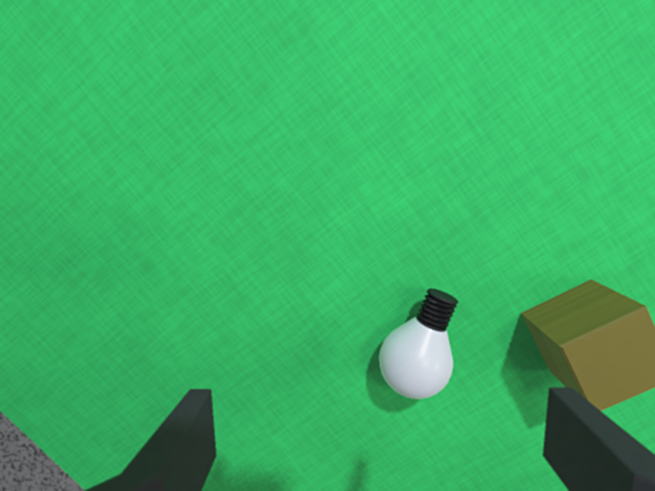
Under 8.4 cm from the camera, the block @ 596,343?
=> No.
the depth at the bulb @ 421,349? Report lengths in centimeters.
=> Approx. 19.2 cm.
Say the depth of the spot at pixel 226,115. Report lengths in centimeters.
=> Approx. 20.2 cm.
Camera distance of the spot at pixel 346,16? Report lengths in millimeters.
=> Approx. 190 mm.
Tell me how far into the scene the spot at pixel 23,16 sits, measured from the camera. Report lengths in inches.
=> Approx. 7.7 in.
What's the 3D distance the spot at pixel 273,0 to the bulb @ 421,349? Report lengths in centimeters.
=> Approx. 18.5 cm.
